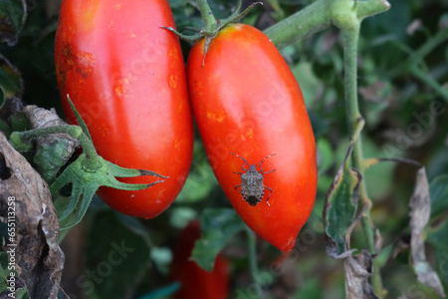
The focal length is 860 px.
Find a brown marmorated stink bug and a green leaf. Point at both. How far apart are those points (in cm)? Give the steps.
Brown marmorated stink bug: at (253, 181), depth ≈ 28.8 cm
Green leaf: at (215, 235), depth ≈ 39.8 cm
Difference in the image plane ≈ 3.5 cm
Depth difference = 39.8 − 28.8 = 11.0 cm
Distance = √(difference in the image plane² + depth difference²) = √(3.5² + 11.0²) = 11.5 cm
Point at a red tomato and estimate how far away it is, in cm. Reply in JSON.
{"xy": [255, 128], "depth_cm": 29.4}
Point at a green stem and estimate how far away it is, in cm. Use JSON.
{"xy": [60, 130], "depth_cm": 27.7}
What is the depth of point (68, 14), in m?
0.299
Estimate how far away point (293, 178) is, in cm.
29.8
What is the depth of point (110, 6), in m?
0.295
